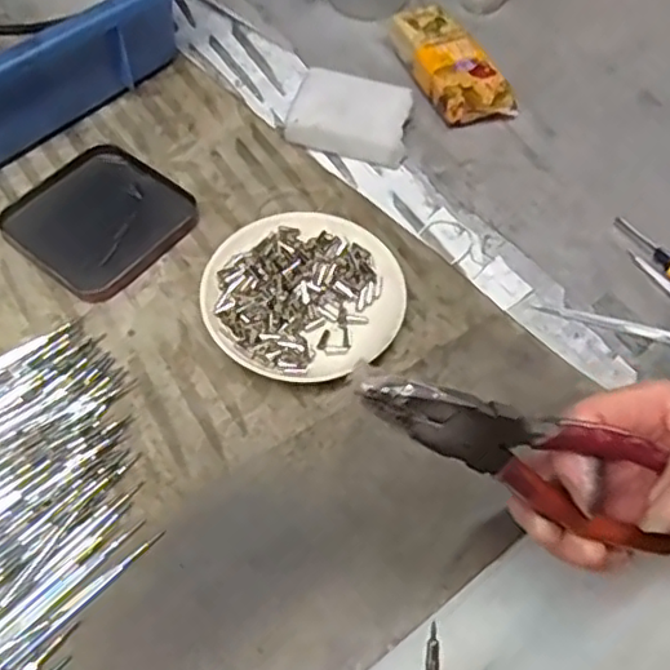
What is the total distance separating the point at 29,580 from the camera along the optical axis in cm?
34.9

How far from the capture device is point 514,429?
27.3 centimetres

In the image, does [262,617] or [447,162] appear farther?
[447,162]

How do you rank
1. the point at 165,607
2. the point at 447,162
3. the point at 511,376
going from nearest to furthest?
the point at 165,607 → the point at 511,376 → the point at 447,162

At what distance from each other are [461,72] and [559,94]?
8.4 cm

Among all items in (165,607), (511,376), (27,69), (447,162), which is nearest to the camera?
(165,607)

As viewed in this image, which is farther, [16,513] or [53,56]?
[53,56]

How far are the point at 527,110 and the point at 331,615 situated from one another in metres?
0.387

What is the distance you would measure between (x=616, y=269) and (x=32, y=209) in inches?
14.92

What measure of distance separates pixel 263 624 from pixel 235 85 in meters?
0.392

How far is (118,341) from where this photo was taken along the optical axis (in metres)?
0.439

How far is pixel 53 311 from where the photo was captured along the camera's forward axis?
1.475 ft

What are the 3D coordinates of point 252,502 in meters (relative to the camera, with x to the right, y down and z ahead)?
(-0.044, 0.090, 0.387)

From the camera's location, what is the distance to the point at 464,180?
51.8 cm

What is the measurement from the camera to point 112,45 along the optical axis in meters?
0.519

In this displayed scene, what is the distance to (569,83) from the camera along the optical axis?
57.0cm

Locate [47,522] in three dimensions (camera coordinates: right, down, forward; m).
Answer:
(-0.144, 0.094, 0.361)

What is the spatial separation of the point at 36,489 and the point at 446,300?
0.847 feet

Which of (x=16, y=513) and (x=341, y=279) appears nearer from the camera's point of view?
(x=16, y=513)

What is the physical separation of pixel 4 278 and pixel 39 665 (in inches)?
9.47

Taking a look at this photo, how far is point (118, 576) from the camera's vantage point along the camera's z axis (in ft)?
1.189

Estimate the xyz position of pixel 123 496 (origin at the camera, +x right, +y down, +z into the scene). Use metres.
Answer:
(-0.113, 0.086, 0.384)

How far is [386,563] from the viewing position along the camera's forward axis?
0.368 m
